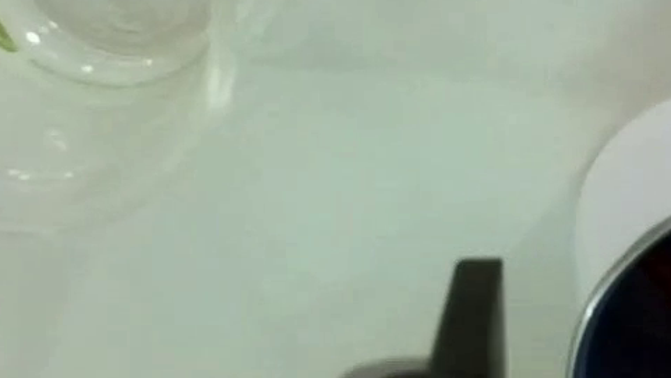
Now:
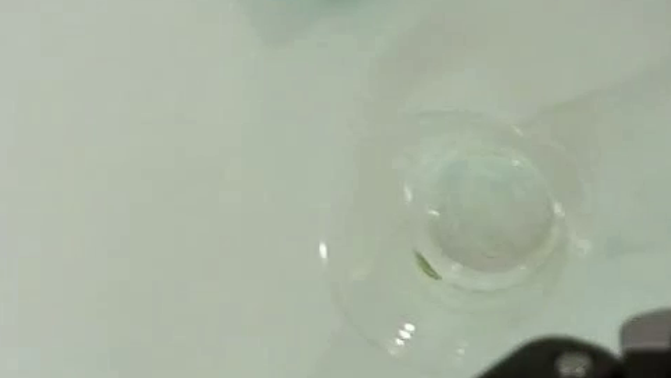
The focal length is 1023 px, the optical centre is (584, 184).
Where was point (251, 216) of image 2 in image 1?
out of view
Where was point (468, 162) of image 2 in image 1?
out of view
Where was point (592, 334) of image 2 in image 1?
[271, 173]
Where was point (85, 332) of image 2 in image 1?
out of view
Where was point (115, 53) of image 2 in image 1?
out of view
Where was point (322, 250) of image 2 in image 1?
out of view
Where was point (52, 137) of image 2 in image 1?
out of view
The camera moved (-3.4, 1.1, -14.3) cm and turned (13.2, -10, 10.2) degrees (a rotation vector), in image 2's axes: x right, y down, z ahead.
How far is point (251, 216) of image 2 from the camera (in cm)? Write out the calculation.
Same point in image 1: out of view, so can't triangulate
Estimated depth ~ 43.3 cm
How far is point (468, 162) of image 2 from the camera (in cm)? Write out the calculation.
Same point in image 1: out of view, so can't triangulate
Estimated depth ~ 42.4 cm
